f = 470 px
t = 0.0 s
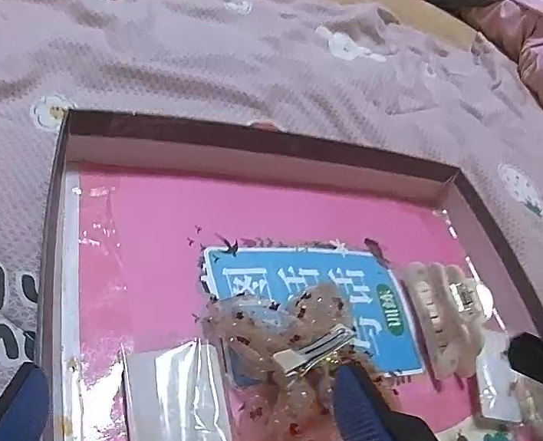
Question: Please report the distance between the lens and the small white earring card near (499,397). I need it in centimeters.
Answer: Relative to the camera, the small white earring card near (499,397) sits at a depth of 25.3 centimeters.

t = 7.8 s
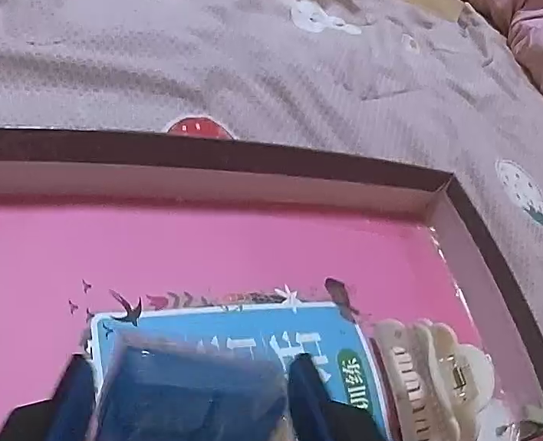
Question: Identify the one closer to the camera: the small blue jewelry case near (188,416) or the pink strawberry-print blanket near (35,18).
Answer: Of the small blue jewelry case near (188,416) and the pink strawberry-print blanket near (35,18), the lower depth value goes to the small blue jewelry case.

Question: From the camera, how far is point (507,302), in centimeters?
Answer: The estimated depth of point (507,302) from the camera is 25.0 centimeters.

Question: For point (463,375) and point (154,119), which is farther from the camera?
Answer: Depth comparison of point (463,375) and point (154,119): the farther is point (154,119).

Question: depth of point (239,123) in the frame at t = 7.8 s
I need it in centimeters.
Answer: Point (239,123) in the frame at t = 7.8 s lies at roughly 27.8 centimeters from the camera.

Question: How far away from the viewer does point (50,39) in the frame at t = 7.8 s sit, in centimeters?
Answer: Looking through the camera, point (50,39) in the frame at t = 7.8 s is about 25.2 centimeters away.

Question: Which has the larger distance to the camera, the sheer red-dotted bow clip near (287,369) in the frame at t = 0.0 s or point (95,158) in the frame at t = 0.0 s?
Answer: Between the sheer red-dotted bow clip near (287,369) in the frame at t = 0.0 s and point (95,158) in the frame at t = 0.0 s, the more distant from the lens is point (95,158) in the frame at t = 0.0 s.

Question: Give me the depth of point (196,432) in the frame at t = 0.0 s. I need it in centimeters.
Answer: Looking through the camera, point (196,432) in the frame at t = 0.0 s is about 16.7 centimeters away.

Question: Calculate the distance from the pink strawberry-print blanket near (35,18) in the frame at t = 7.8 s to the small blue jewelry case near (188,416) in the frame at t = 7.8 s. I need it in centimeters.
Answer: The pink strawberry-print blanket near (35,18) in the frame at t = 7.8 s and the small blue jewelry case near (188,416) in the frame at t = 7.8 s are 27.4 centimeters apart.

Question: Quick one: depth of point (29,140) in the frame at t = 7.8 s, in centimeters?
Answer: Seen from the camera, point (29,140) in the frame at t = 7.8 s lies at a depth of 17.6 centimeters.

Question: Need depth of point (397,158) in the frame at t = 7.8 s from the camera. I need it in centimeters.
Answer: From the look of it, point (397,158) in the frame at t = 7.8 s is 32.1 centimeters from the camera.

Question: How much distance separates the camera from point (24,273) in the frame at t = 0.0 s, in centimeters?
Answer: Relative to the camera, point (24,273) in the frame at t = 0.0 s sits at a depth of 19.7 centimeters.

